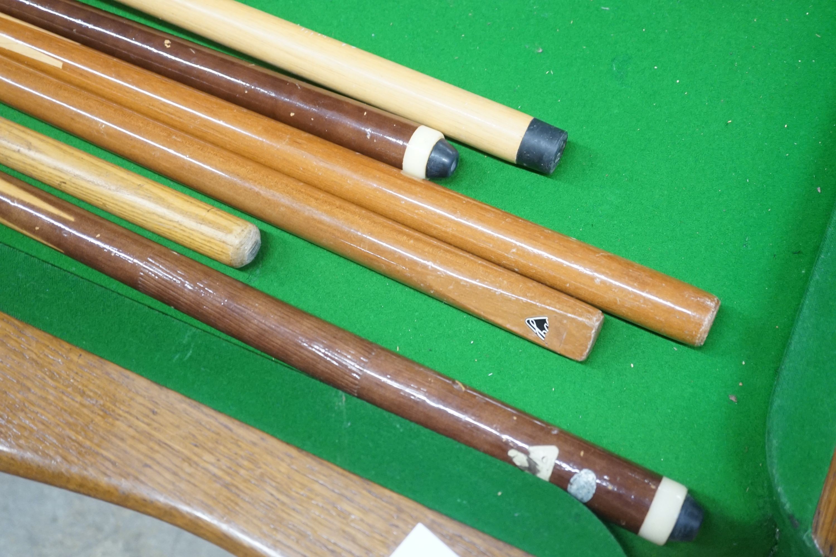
What depth would a depth sensor at the camera report for the black rubber butt cap at (541, 147)? Answer in a sentence.
Answer:
I'd estimate 25.6 inches.
Depth estimate for the white sticker fragment at (536, 460), please. Tell me briefly.
Answer:
23.7 inches.
From where this photo was taken, how far away is the surface at (671, 316)? Tell me briefly.
Answer:
Around 24.4 inches.
